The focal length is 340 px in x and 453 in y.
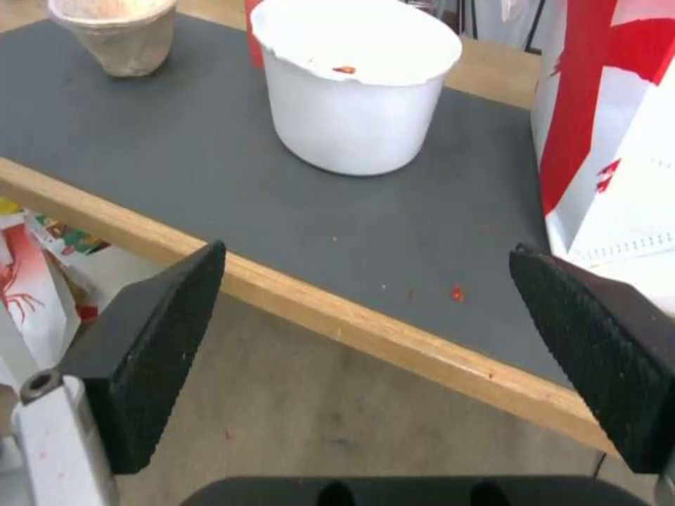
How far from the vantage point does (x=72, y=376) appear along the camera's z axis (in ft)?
0.21

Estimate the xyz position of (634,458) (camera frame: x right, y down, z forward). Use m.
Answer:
(0.065, 0.034, 0.074)

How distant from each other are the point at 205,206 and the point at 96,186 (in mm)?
105

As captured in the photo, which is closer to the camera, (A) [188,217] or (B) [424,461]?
(A) [188,217]

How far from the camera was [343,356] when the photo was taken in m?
1.12

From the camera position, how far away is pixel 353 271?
0.29m

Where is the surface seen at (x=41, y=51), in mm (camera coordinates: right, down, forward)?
(-425, -214, 490)

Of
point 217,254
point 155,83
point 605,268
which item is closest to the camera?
point 217,254

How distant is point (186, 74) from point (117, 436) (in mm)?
507

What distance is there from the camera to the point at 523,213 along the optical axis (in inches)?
14.40

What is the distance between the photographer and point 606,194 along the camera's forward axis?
26.5 cm

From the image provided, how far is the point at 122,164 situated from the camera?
13.67 inches

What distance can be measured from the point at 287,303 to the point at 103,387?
0.20 meters

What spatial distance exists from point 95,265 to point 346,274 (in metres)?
0.89

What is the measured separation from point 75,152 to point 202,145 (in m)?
0.12

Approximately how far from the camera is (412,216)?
0.34 meters

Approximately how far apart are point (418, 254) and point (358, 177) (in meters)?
0.10

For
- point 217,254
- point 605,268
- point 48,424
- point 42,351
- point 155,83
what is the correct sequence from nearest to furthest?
point 48,424 → point 217,254 → point 605,268 → point 155,83 → point 42,351

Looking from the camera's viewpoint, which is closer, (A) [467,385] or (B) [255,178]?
(A) [467,385]

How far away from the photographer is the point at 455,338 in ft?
0.85

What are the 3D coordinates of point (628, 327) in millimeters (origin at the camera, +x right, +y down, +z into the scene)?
(65, 13, 76)

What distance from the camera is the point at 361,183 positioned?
0.37 metres
